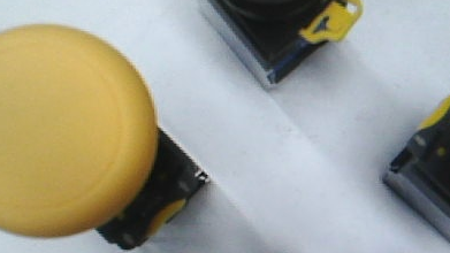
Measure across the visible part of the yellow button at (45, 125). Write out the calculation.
True span ≈ 3.7 cm
Endpoints: (45, 25), (45, 236)
Span in the image = 236 - 25 = 211 px
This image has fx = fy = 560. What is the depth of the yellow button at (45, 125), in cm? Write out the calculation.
Depth = focal length × true span / span in the image = 560 × 3.7 / 211 = 9.8 cm
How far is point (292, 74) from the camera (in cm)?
17.7
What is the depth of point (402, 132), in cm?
17.8
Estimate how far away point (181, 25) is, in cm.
17.6
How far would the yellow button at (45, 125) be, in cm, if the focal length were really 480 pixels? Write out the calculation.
Depth = focal length × true span / span in the image = 480 × 3.7 / 211 = 8.4 cm
